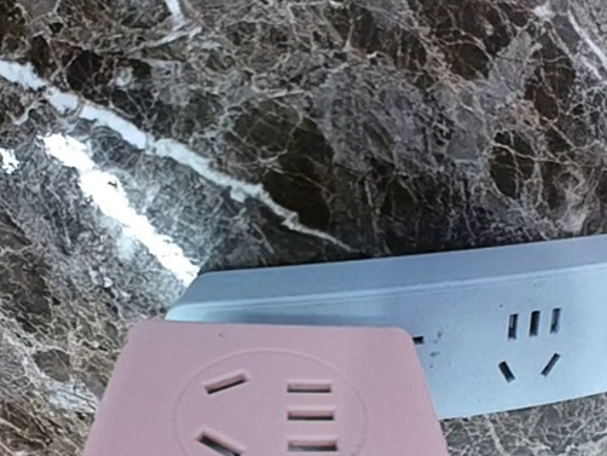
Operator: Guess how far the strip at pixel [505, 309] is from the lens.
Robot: 11.9 cm
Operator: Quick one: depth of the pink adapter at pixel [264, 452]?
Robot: 6.9 cm
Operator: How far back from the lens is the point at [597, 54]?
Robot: 12.3 cm
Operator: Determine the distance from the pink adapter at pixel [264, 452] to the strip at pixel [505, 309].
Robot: 7.8 cm
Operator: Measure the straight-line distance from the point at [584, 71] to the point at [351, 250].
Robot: 9.0 cm
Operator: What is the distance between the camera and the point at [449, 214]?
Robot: 14.1 cm
